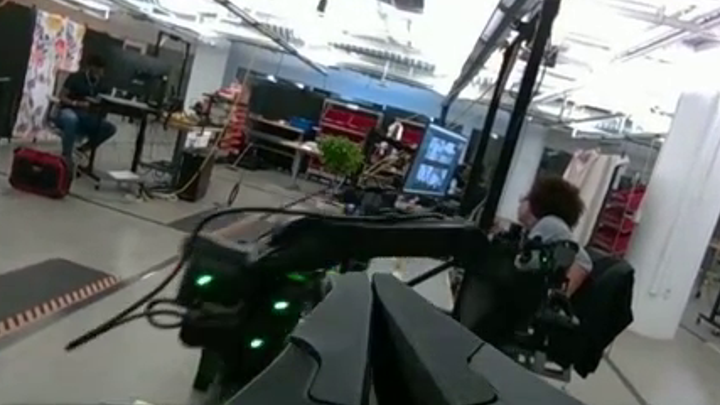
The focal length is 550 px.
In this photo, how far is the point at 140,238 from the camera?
418.3 cm

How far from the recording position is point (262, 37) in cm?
547.9

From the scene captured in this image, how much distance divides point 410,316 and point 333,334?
0.014 meters

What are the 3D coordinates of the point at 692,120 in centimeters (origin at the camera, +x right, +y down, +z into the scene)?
(297.1, -73.3, 504.0)

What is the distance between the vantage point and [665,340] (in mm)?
5415

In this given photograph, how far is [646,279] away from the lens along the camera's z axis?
527.3 centimetres

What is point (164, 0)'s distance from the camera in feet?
17.559

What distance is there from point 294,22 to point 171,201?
2.173 m

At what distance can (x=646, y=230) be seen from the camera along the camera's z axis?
524.4 centimetres

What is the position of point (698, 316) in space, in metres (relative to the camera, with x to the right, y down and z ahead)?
(3.678, 1.241, 6.105)

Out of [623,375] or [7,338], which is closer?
[7,338]

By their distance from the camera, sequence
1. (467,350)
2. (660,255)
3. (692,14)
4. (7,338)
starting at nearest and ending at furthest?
(467,350) → (7,338) → (692,14) → (660,255)

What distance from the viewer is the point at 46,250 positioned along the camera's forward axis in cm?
346.4

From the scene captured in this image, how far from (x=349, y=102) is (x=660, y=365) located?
3.661 metres

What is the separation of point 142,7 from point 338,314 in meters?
6.062

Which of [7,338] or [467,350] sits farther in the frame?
[7,338]

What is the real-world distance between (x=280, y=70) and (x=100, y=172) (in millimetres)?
2087

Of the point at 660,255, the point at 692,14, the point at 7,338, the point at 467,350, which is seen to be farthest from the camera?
the point at 660,255

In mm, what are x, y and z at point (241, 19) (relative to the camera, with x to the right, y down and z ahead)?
(-1184, -1823, 5384)

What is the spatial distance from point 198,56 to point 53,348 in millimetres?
3896

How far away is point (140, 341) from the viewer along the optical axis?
269.0 centimetres

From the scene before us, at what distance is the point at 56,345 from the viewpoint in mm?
2444

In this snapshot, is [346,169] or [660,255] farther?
[660,255]
